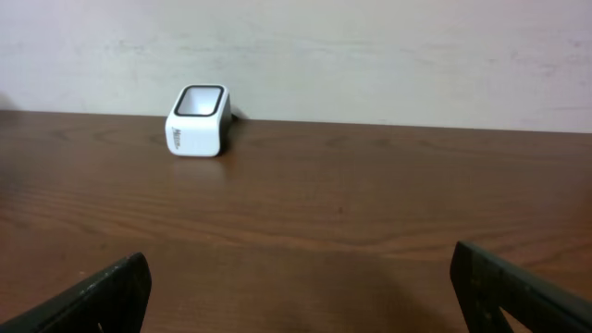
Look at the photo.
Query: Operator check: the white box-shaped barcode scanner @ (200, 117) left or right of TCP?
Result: Left
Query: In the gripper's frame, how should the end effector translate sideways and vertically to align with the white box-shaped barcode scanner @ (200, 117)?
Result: Left: 14.6 cm, then down: 5.3 cm
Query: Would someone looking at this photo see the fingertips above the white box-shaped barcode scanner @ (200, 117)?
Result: No
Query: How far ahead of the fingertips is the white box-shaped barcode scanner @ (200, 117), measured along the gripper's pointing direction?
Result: 37.9 cm
